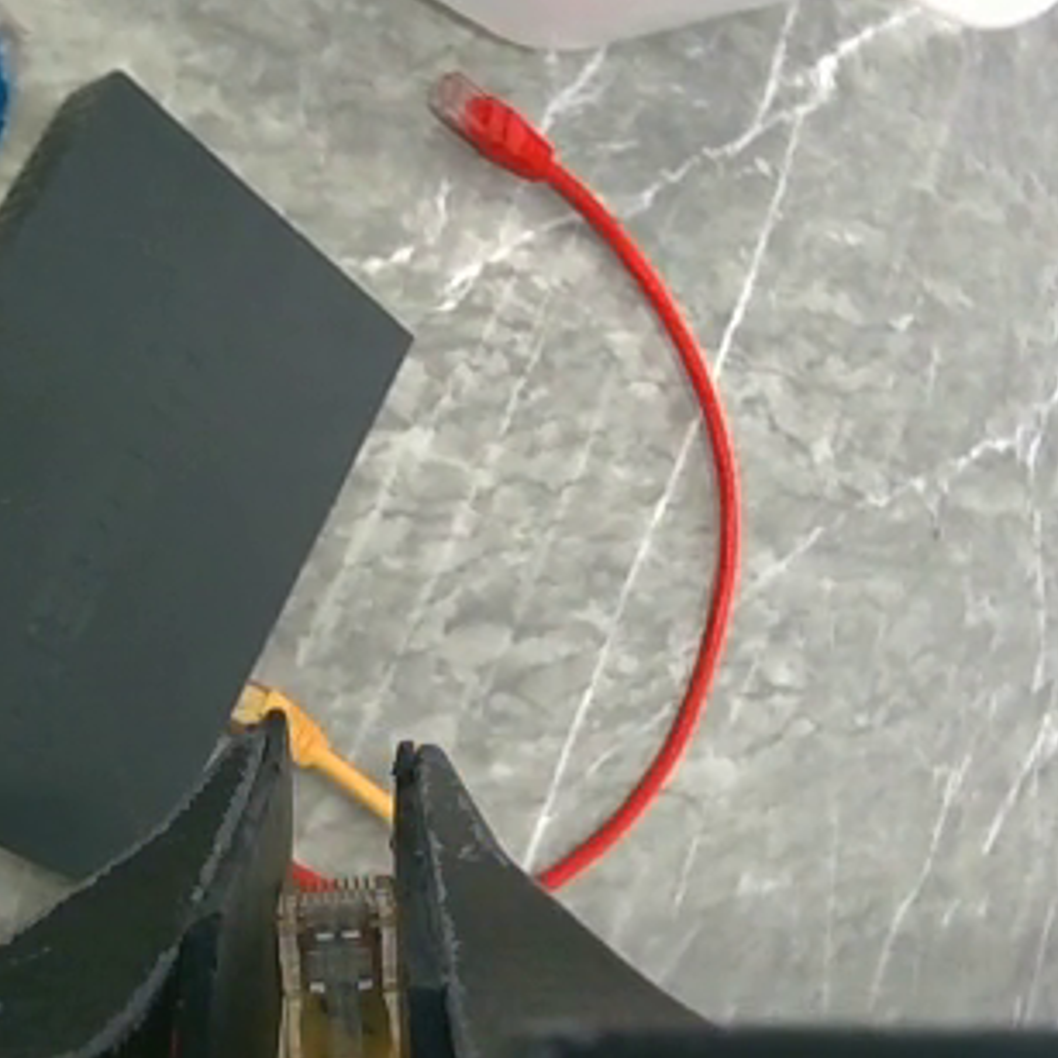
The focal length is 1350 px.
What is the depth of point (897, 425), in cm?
54.2
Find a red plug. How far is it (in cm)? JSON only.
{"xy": [466, 112], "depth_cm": 37.8}
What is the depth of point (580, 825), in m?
0.433
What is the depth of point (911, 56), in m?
0.536
